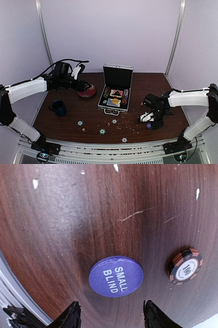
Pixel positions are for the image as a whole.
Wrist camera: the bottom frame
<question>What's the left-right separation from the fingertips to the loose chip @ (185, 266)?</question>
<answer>Close to 7 centimeters to the right.</answer>
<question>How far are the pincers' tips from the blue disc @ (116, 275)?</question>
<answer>3 centimeters away.</answer>
